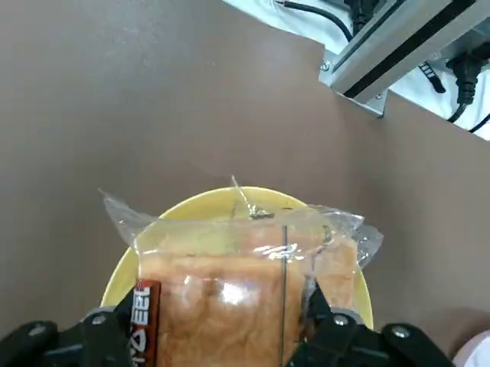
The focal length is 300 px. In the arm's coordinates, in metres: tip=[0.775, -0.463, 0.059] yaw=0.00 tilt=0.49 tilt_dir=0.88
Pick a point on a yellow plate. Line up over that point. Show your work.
Yellow plate: pixel (210, 204)
Where the gripper would land: (230, 283)
Error right in the image ≈ -0.005 m
Error up in the image ≈ 0.049 m
Image right, in the arm's axes = (cos(yaw), sin(yaw)) = (cos(0.00), sin(0.00)) = (1.000, 0.000)
Image up, in the arm's axes = (-sin(yaw), cos(yaw)) = (0.000, 1.000)
Move = error right * image right + error up * image up = -0.005 * (1.000, 0.000) + 0.049 * (0.000, 1.000) = (-0.005, 0.049) m
Target = tip + move = (0.775, -0.463) + (-0.005, 0.049) = (0.770, -0.414) m
Length of the move = sqrt((-0.005)^2 + 0.049^2) = 0.049 m
Already lined up (within 0.02 m)? 0.049 >= 0.02, so no
